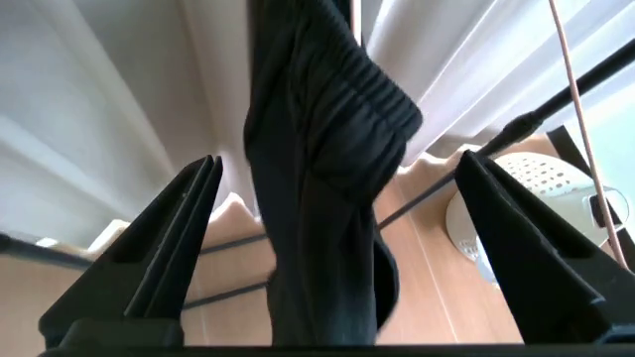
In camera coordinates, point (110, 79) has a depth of 52.3 cm.
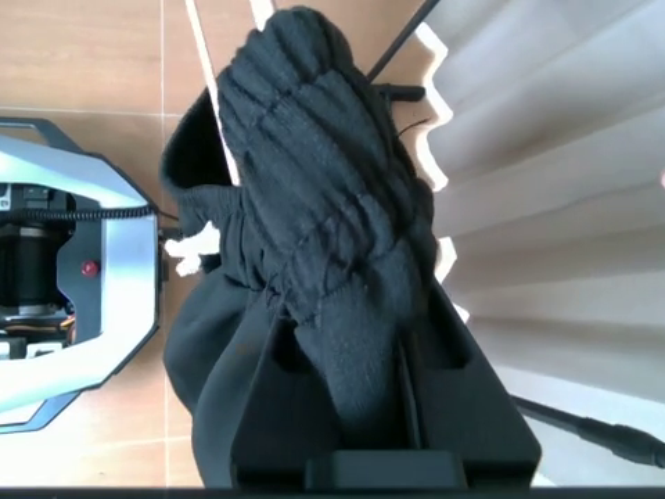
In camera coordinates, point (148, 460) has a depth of 108.1 cm.
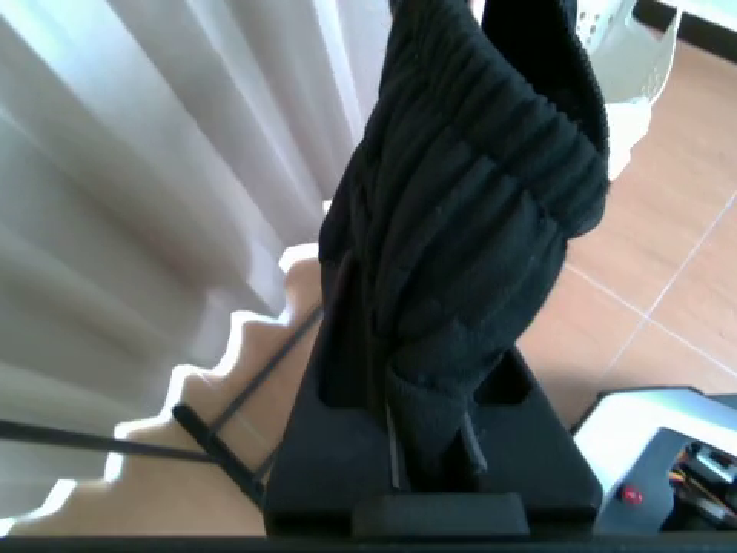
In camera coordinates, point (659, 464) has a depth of 86.4 cm.
